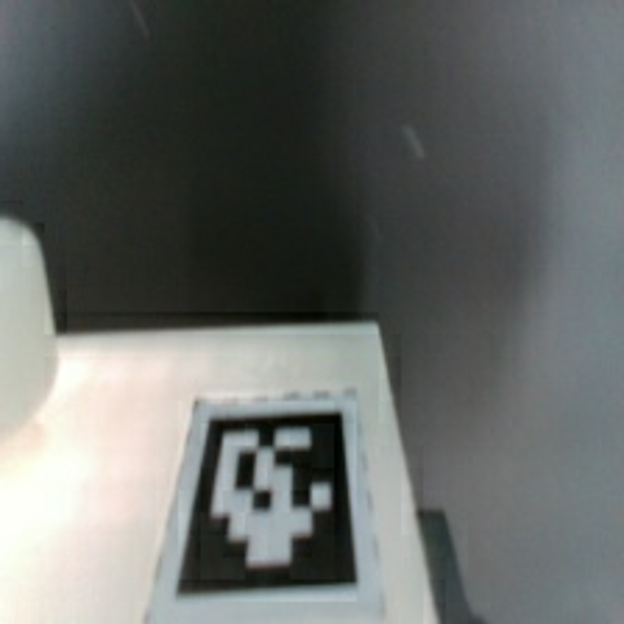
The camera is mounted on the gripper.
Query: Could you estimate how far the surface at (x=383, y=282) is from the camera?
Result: 9.6 centimeters.
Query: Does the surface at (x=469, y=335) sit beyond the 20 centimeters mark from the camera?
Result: No.
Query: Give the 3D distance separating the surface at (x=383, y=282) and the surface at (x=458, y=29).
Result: 3.2 centimeters.
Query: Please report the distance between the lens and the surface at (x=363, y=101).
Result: 8.7 centimeters.
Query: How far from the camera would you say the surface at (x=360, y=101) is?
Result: 8.7 centimeters.
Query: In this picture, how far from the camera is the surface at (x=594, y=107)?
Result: 9.0 centimeters.
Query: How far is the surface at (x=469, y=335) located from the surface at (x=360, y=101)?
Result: 3.9 centimeters.
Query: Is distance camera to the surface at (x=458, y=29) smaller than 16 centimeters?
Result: Yes.
